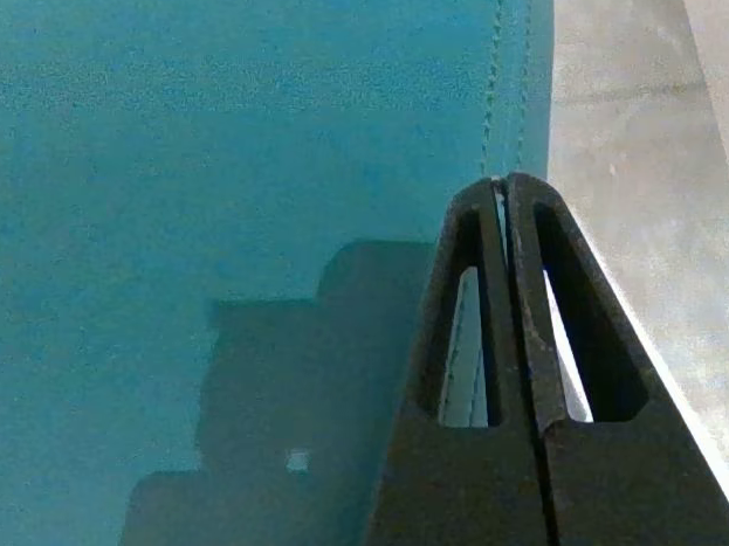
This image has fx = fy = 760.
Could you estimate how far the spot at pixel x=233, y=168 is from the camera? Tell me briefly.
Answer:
About 205 mm.
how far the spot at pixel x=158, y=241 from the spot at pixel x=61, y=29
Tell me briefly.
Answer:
The distance is about 102 mm.
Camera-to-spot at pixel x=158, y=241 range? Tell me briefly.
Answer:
Depth: 201 mm.
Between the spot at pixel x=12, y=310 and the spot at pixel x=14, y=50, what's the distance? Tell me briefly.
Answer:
Straight line: 101 mm.
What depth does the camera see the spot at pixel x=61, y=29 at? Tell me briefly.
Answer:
Somewhere near 257 mm.
